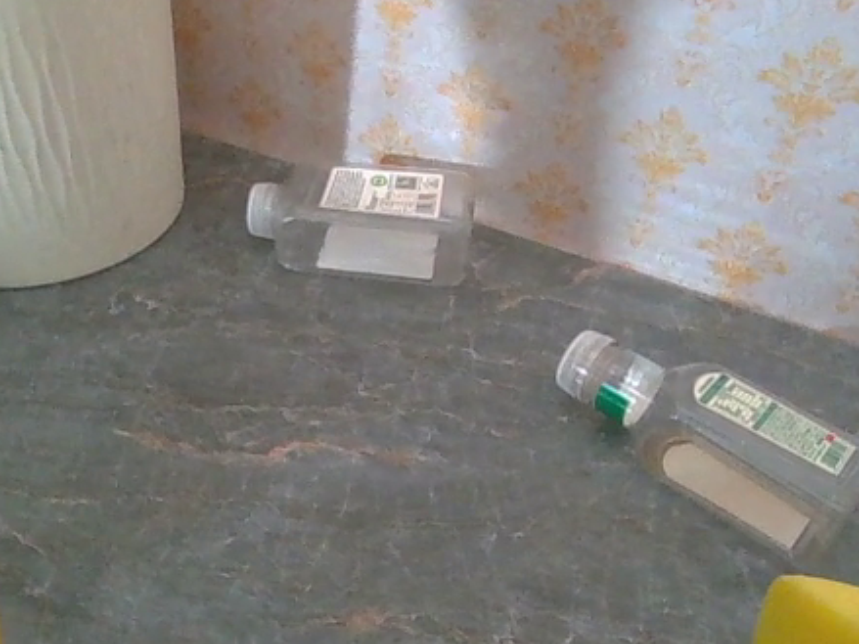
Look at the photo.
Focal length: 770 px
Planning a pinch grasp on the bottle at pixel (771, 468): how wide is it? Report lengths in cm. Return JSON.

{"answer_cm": 7.1}

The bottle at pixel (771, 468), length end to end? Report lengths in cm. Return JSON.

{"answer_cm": 15.8}

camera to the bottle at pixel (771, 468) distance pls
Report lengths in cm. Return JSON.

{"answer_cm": 37.3}

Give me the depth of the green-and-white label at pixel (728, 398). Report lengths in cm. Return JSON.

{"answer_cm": 39.3}

